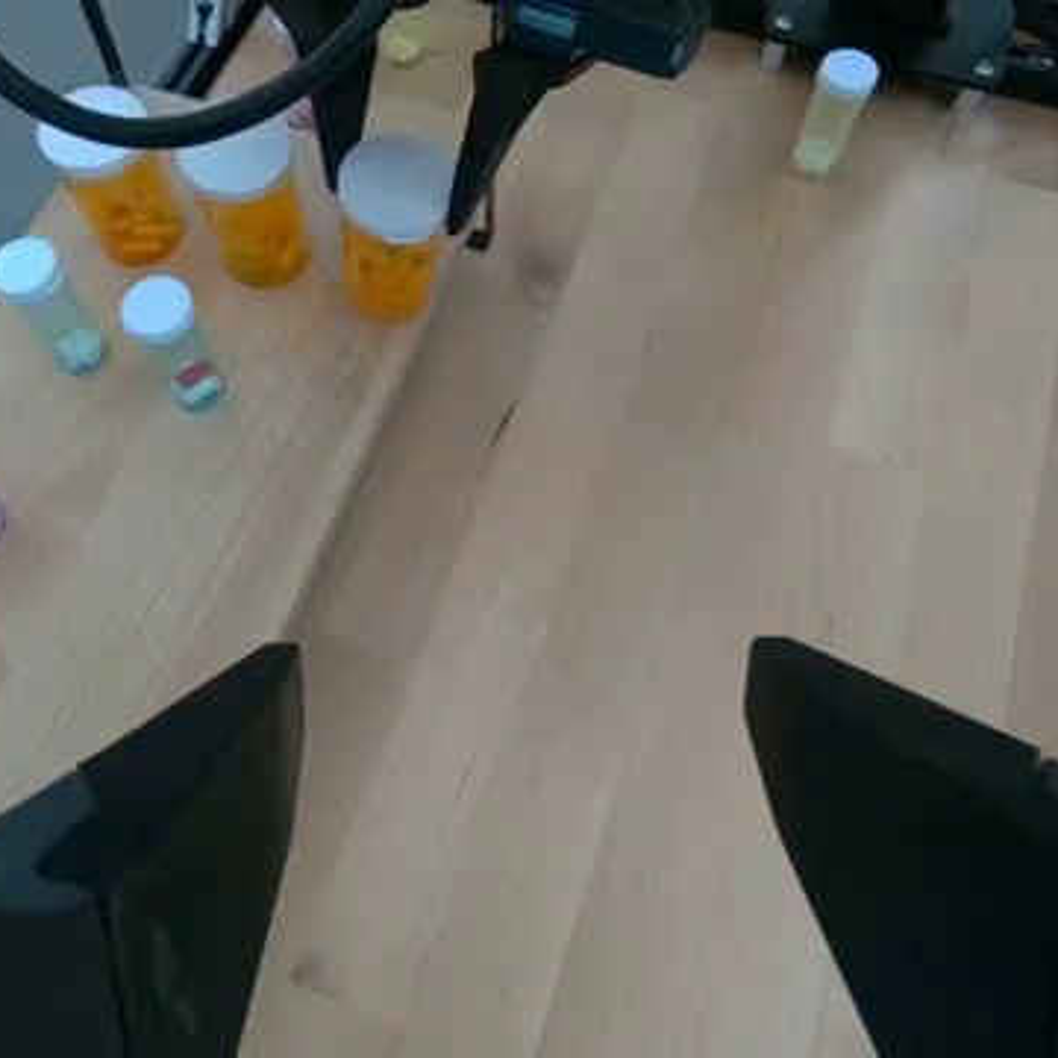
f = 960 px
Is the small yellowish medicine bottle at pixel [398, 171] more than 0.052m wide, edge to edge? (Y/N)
N
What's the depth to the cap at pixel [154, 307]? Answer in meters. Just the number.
0.355
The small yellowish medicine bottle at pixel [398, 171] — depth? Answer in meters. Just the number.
0.361
